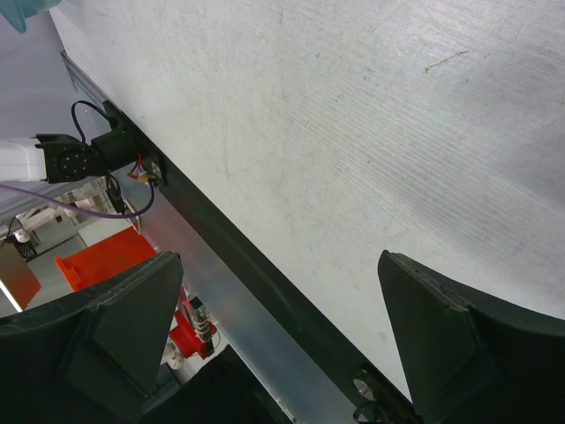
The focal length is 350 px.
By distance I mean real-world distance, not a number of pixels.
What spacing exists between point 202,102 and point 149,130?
8.48 inches

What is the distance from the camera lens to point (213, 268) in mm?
649

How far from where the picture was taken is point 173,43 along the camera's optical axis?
33.6 cm

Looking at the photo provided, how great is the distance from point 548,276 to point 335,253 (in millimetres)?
161

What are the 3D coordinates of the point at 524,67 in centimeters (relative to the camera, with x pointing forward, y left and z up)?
(13.4, -9.5, 5.6)

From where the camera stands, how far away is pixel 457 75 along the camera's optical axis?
6.04 inches

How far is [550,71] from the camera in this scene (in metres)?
0.128

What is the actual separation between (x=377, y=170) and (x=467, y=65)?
8.2 cm

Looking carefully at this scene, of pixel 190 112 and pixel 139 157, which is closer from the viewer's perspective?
pixel 190 112

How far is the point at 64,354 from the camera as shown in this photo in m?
0.069

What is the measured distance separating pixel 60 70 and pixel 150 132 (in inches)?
14.82

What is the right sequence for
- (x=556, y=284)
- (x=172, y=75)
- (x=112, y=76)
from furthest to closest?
(x=112, y=76), (x=172, y=75), (x=556, y=284)

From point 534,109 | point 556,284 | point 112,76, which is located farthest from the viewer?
point 112,76

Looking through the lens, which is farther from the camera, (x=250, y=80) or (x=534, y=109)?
(x=250, y=80)

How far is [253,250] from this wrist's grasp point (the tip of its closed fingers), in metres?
0.302

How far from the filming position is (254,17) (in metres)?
0.233

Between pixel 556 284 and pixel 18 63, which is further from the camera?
pixel 18 63

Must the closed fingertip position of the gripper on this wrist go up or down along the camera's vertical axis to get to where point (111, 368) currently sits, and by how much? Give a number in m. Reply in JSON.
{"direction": "down", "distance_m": 0.021}

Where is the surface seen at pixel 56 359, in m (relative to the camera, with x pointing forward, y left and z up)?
(0.067, 0.043, -0.029)

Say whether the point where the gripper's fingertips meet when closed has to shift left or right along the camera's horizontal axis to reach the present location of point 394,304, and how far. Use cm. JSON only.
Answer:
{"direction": "right", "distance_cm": 4.5}

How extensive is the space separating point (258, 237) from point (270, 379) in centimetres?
48.5

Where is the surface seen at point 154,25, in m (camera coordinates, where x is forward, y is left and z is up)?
(0.348, 0.128, 0.187)

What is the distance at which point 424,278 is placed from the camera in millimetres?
106

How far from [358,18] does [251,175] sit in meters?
0.197

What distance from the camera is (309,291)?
38.4cm

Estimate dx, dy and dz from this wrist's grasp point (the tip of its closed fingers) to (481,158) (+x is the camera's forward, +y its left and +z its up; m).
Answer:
(0.015, -0.099, 0.044)

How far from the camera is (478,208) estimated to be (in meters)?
0.178
